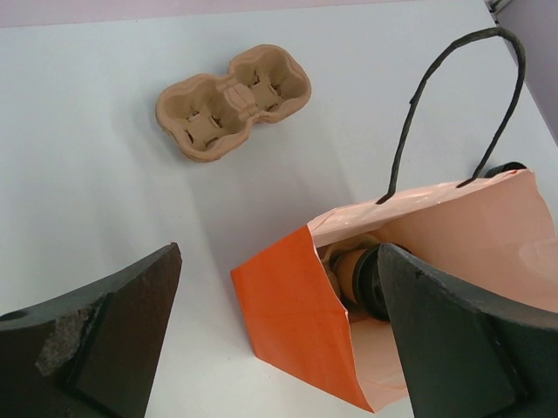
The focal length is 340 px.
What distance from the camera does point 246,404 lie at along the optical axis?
406 millimetres

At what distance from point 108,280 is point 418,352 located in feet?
0.322

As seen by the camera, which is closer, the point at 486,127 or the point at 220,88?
the point at 220,88

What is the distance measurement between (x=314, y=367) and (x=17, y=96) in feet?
1.502

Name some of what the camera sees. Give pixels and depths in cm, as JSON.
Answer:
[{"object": "tan moulded-pulp two-cup carrier", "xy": [234, 101], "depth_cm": 43.8}, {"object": "takeout coffee", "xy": [359, 277], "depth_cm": 37.7}]

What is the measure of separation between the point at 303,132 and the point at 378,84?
0.614 ft

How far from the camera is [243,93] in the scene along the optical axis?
445 millimetres

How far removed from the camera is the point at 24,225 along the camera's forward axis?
379mm

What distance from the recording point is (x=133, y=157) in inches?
17.13

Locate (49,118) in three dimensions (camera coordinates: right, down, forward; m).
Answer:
(-0.286, -0.114, 0.414)

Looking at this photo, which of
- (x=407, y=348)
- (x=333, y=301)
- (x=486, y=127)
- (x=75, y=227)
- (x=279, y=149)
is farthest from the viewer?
(x=486, y=127)

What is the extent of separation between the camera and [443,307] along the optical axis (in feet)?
0.295

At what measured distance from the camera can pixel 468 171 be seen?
2.015ft

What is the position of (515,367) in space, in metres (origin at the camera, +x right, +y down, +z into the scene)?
(0.043, 0.029, 0.063)

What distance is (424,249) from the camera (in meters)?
0.400

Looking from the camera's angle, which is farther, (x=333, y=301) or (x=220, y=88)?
(x=220, y=88)

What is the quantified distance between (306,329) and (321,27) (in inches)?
21.03

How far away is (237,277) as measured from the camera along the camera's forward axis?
40.1 cm
